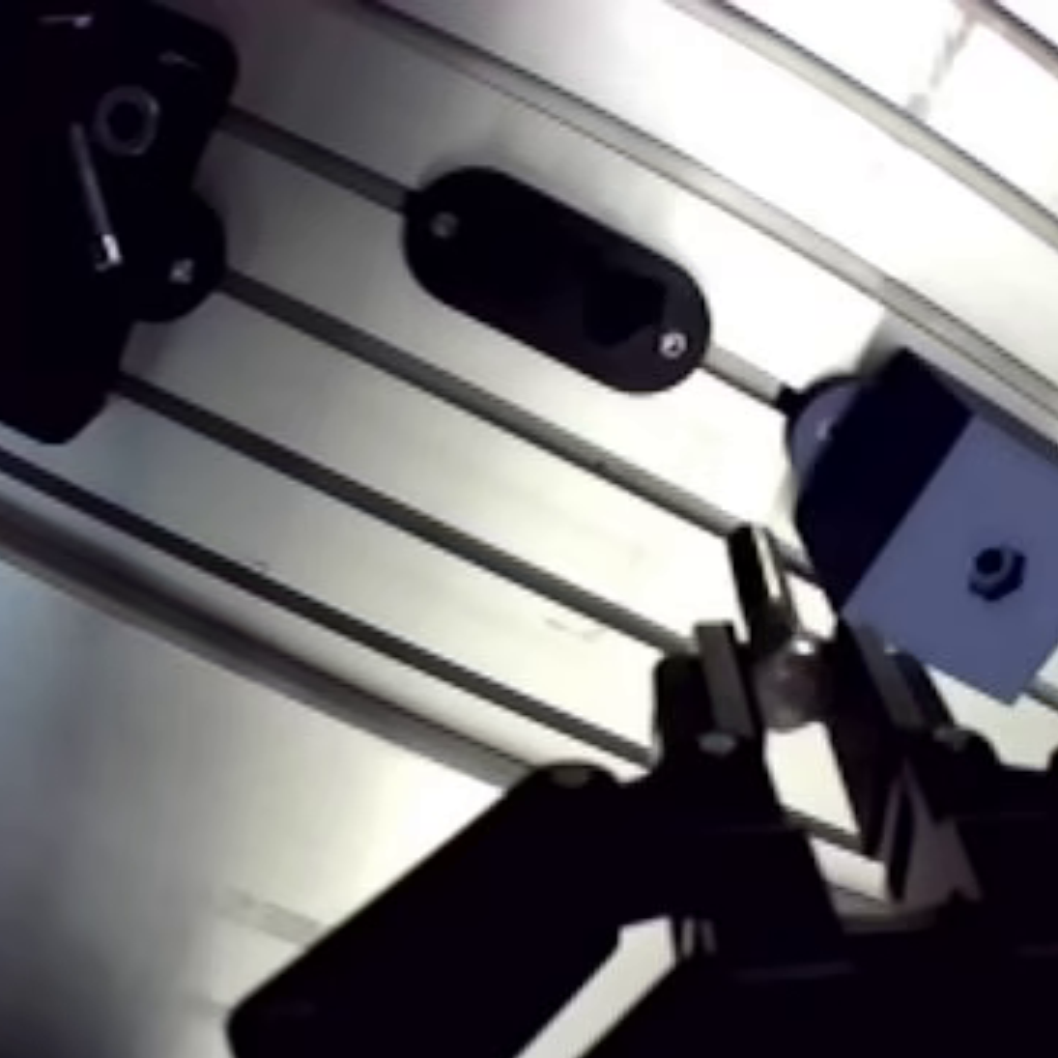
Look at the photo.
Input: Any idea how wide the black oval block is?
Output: About 0.045 meters.
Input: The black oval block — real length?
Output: About 0.105 meters.
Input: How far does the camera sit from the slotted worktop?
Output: About 0.390 meters.
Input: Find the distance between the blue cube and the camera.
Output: About 0.316 meters.
